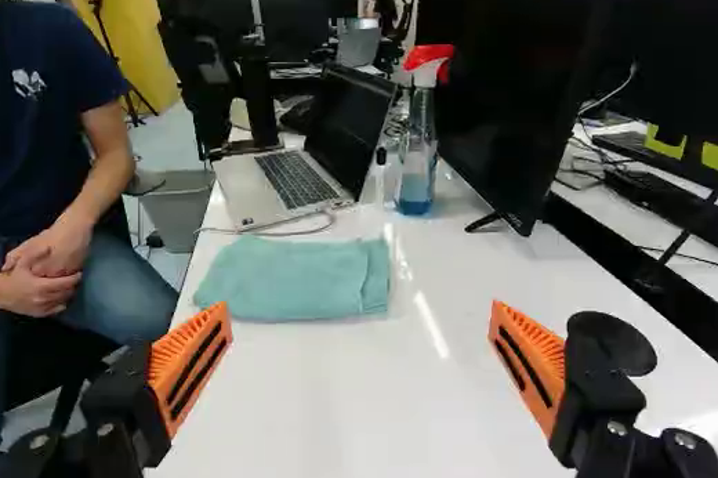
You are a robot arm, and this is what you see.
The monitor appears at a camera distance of 46.8 centimetres.
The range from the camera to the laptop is 75.6 centimetres.
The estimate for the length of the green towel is 24.0 centimetres.
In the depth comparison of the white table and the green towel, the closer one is the white table.
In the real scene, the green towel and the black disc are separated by 37.3 centimetres, point to point.
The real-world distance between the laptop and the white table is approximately 61.8 centimetres.
